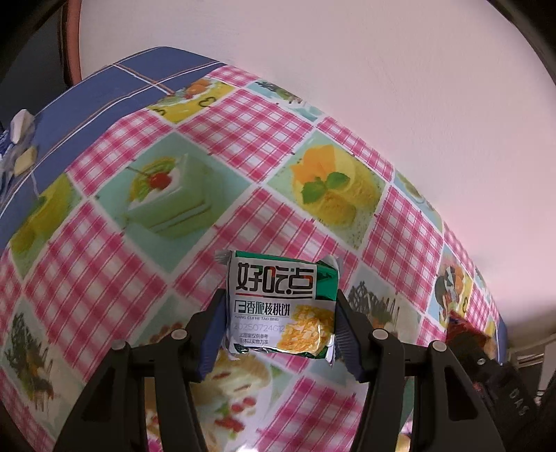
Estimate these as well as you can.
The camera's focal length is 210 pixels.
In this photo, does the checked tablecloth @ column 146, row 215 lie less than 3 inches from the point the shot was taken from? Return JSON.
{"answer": false}
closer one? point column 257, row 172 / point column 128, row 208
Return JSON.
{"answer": "point column 128, row 208"}
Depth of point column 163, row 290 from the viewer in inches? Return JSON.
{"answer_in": 5.5}
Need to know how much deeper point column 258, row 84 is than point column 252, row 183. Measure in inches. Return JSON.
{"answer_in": 2.4}
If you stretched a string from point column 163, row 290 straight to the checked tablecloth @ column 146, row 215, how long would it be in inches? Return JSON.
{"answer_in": 2.6}
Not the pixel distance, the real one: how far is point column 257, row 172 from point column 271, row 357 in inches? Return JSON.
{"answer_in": 6.6}
